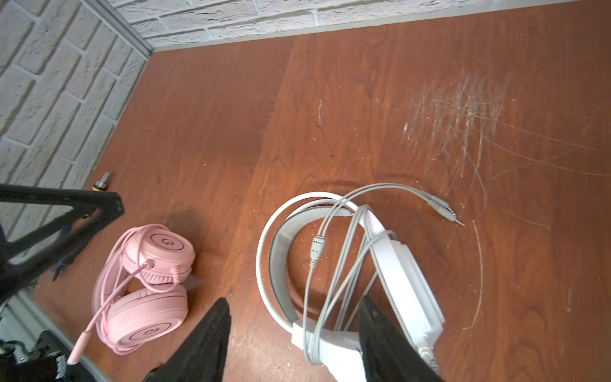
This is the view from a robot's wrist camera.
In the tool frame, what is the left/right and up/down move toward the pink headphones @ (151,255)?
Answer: left by 19.6 centimeters, down by 13.0 centimeters
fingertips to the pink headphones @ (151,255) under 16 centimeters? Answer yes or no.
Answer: no
